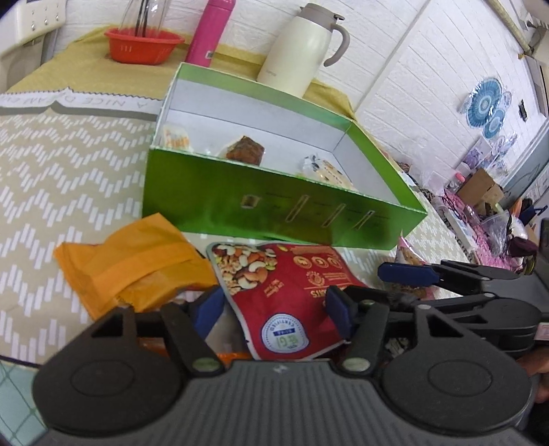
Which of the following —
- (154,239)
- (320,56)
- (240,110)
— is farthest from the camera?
(320,56)

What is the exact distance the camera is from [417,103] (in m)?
0.823

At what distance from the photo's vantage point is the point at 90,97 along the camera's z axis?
23.8cm

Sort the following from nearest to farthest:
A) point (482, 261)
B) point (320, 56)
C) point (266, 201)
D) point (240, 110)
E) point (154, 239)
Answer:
point (154, 239) → point (266, 201) → point (240, 110) → point (320, 56) → point (482, 261)

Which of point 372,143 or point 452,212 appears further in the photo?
point 452,212

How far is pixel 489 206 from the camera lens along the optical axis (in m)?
1.158

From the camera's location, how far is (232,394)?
1.89 inches

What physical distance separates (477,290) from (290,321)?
149 millimetres

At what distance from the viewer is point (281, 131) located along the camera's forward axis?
370 millimetres

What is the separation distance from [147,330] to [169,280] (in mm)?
53

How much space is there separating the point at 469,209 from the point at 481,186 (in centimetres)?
27.5

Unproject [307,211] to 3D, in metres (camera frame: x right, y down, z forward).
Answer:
(0.020, -0.013, 0.202)

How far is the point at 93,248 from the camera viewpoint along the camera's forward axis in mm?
118

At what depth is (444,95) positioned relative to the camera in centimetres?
81.4

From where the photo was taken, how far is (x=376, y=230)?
25.3cm

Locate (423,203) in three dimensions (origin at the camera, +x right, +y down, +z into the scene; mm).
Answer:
(314, -54, 507)

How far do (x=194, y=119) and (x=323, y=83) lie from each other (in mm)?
551

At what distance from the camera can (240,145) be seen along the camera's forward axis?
0.256 m

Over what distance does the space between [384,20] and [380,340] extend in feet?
2.847

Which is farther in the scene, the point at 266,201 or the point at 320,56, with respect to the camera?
the point at 320,56

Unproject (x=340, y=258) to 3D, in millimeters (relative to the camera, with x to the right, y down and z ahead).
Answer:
(54, 28, 234)

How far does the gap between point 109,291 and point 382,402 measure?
12.7 cm

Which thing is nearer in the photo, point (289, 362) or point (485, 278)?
point (289, 362)
